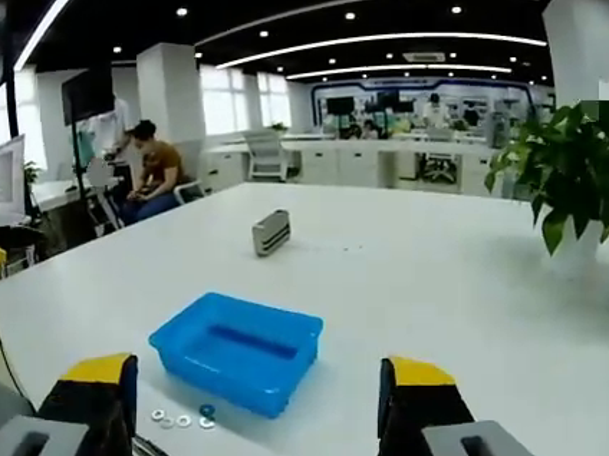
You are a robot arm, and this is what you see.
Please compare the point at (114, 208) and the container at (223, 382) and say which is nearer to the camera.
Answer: container at (223, 382)
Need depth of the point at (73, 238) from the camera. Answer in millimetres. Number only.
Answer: 2137
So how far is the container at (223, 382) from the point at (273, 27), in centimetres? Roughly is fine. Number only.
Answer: 494
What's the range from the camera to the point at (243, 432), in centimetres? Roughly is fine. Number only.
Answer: 24
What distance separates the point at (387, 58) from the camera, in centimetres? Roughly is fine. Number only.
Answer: 524
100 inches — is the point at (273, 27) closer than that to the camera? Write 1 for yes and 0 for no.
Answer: 0
